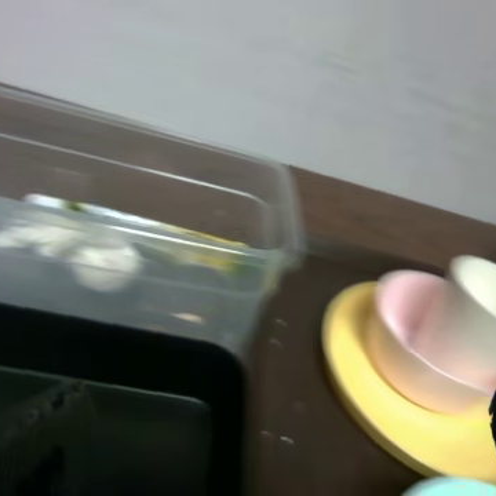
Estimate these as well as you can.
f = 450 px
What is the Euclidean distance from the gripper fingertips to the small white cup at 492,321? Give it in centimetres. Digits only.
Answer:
22.8
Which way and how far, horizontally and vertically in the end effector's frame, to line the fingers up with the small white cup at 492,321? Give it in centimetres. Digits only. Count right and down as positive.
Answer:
12.8, 9.4
